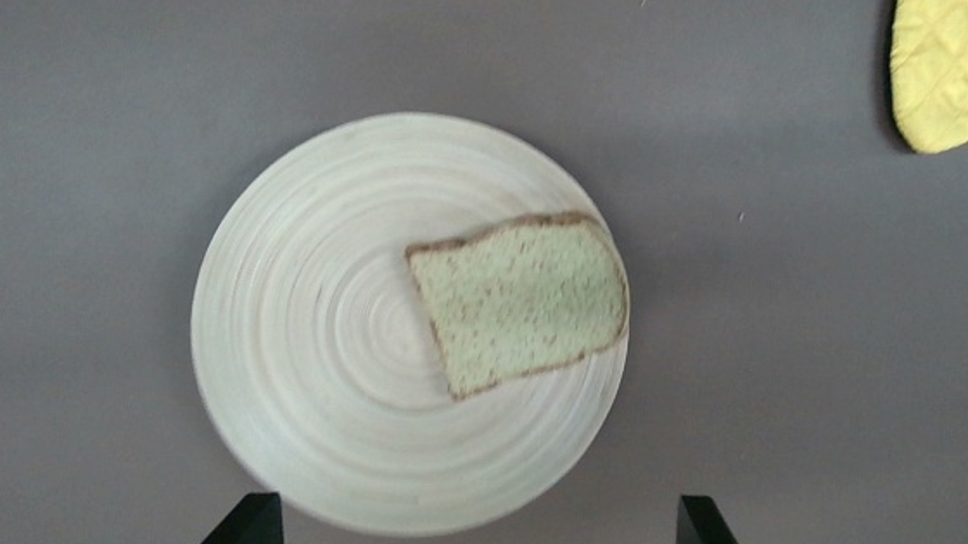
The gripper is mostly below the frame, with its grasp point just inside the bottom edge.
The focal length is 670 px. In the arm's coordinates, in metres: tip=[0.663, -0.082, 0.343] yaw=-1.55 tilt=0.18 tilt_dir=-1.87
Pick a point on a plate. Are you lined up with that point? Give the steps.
Plate: pixel (310, 346)
Where the gripper would land: (431, 309)
Gap right in the image: about -0.087 m
Gap up in the image: about -0.024 m
Image right, in the arm's axes = (cos(yaw), sin(yaw)) = (cos(-1.55), sin(-1.55)) = (0.021, -1.000)
Image up, in the arm's axes = (-sin(yaw), cos(yaw)) = (1.000, 0.021)
Move = gap right * image right + gap up * image up = -0.087 * (0.021, -1.000) + (-0.024) * (1.000, 0.021) = (-0.026, 0.086) m
New position = tip + move = (0.663, -0.082) + (-0.026, 0.086) = (0.637, 0.004) m
Length of the move = sqrt((-0.026)^2 + 0.086^2) = 0.090 m
Lined up (within 0.02 m)? 0.090 >= 0.02, so no
